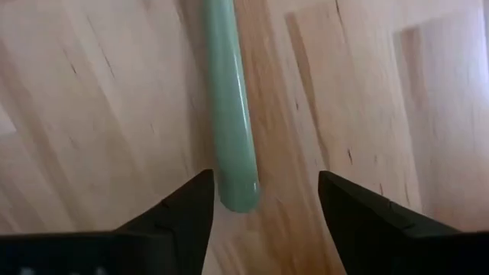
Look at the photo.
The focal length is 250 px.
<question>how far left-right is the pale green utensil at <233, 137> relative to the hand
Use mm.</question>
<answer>18 millimeters left</answer>
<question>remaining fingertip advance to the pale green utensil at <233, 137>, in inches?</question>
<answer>0.4 inches</answer>
